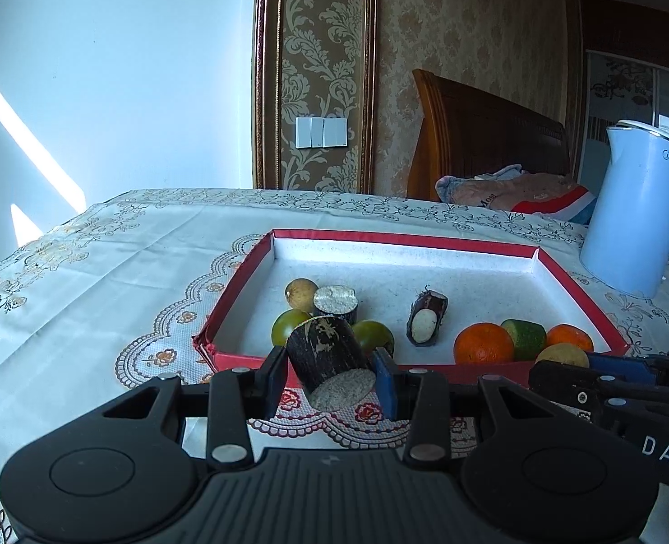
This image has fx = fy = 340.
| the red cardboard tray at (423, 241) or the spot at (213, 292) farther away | The red cardboard tray at (423, 241). |
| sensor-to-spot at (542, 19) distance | 1488 millimeters. |
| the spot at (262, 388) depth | 100 millimeters. |
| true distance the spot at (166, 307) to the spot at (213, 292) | 48 millimeters. |
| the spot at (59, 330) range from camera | 232 millimeters. |
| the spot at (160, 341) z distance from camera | 240 millimeters. |
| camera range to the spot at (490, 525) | 39 millimeters. |
